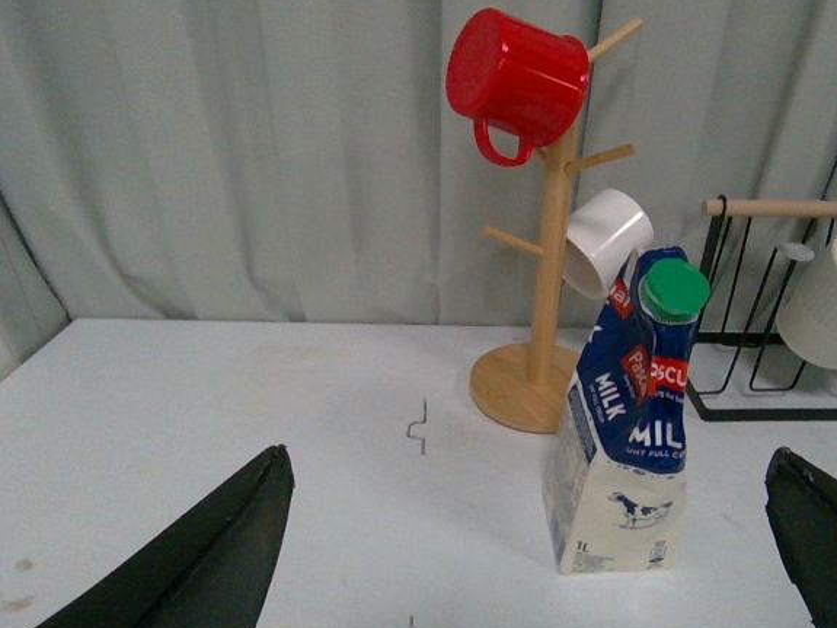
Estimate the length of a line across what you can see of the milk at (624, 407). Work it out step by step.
True size ≈ 27.1 cm
Opposite edges: (605, 572), (646, 221)
Apparent size = √((646 − 605)² + (572 − 221)²) = 353 px
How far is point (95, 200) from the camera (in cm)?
54.7
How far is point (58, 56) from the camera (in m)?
0.47
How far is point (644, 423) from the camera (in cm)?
30.2
